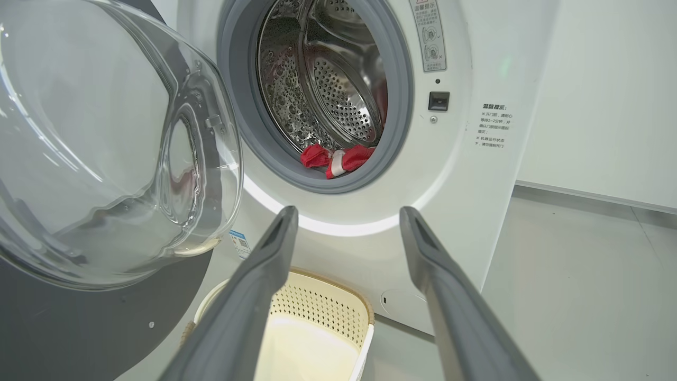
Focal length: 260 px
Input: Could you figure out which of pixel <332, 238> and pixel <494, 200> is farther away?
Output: pixel <332, 238>
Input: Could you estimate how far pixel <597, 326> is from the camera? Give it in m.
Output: 0.475
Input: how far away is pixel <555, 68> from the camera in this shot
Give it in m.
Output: 0.613
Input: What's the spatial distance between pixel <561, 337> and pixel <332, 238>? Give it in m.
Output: 0.471
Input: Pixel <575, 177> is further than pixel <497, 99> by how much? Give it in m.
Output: 0.472
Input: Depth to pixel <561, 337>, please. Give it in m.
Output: 0.466
